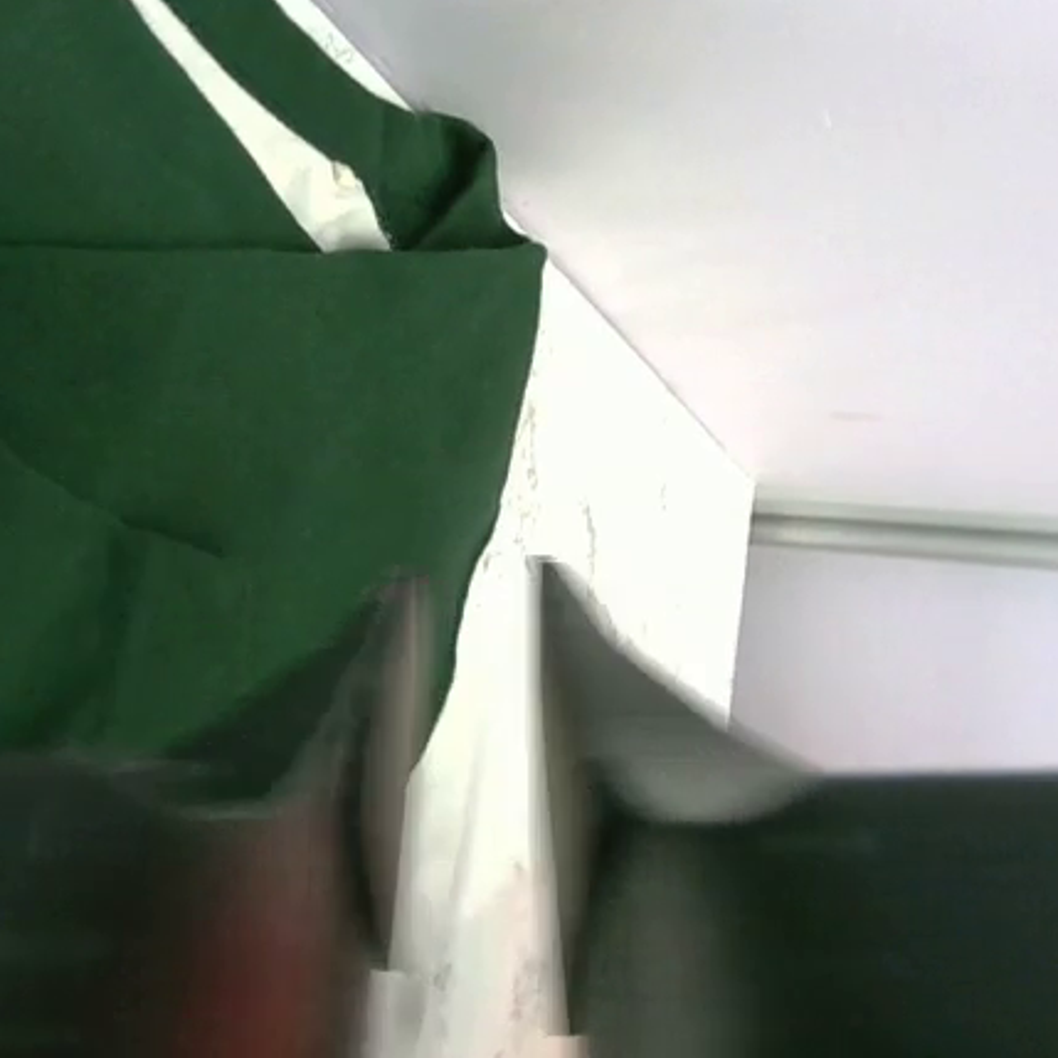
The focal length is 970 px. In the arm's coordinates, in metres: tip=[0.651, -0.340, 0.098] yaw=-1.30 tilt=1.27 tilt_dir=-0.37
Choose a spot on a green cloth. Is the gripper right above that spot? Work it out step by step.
Green cloth: pixel (109, 442)
Going straight down, the gripper lands at: (155, 570)
Error right in the picture ≈ -0.011 m
Error up in the picture ≈ 0.024 m
Picture right, in the arm's axes = (cos(yaw), sin(yaw)) = (cos(-1.30), sin(-1.30)) = (0.267, -0.964)
Picture up, in the arm's axes = (-sin(yaw), cos(yaw)) = (0.964, 0.267)
Move = error right × picture right + error up × picture up = -0.011 × (0.267, -0.964) + 0.024 × (0.964, 0.267) = (0.020, 0.017) m
Target = tip + move = (0.651, -0.340) + (0.020, 0.017) = (0.671, -0.323) m
Distance to move = √(0.020² + 0.017²) = 0.026 m
Lined up (within 0.02 m)? 0.026 ≥ 0.02, so no
